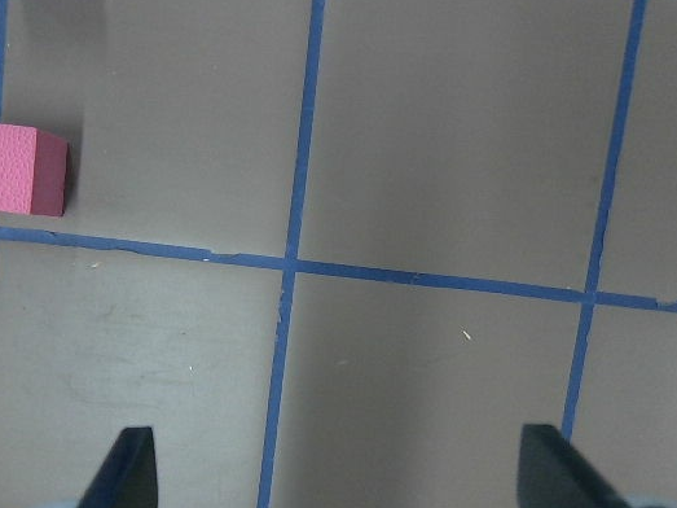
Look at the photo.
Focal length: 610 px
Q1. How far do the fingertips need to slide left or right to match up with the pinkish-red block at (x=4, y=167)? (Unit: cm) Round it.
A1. 21 centimetres to the left

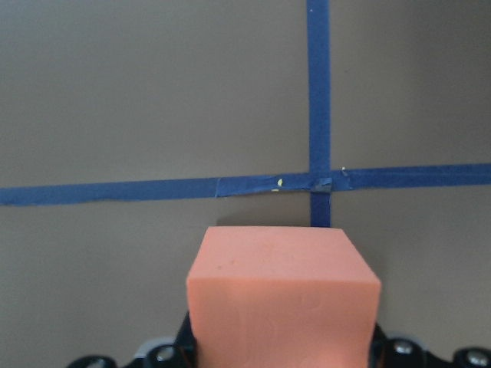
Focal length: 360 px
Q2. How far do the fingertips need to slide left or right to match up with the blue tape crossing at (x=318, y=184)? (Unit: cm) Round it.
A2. 2 centimetres to the right

